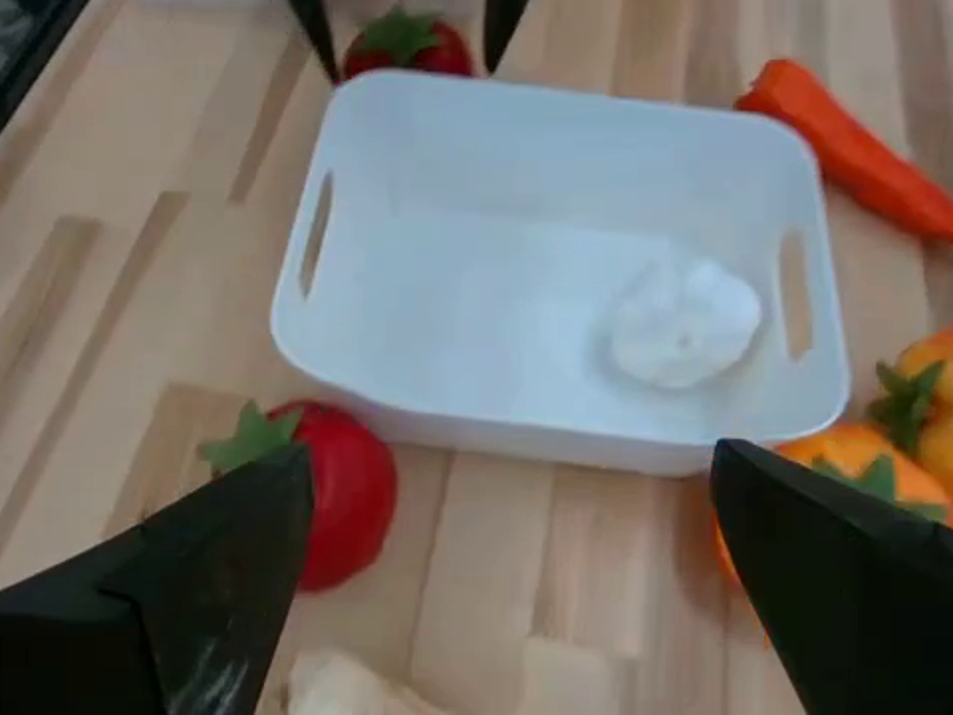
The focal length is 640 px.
Of the garlic bulb at column 687, row 310 and the fruit at column 409, row 40, the object located closer to the end-effector's fingertips is the garlic bulb.
Between the white tray at column 497, row 191 and the orange-red pepper at column 880, row 179, the object the gripper's fingertips would have to travel a shorter distance to reach is the white tray.
